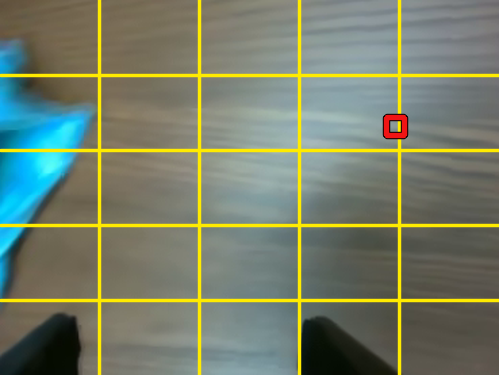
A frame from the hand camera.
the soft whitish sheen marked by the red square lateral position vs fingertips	5 inches right
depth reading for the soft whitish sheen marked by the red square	11 inches
